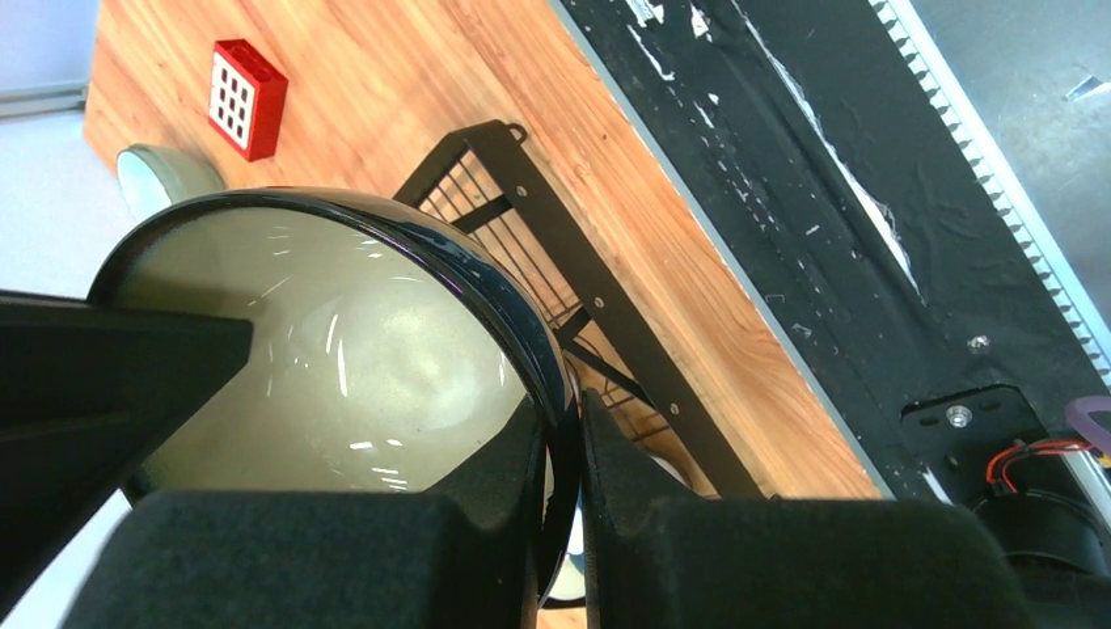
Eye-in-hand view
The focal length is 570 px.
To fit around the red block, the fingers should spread 7.7 cm.
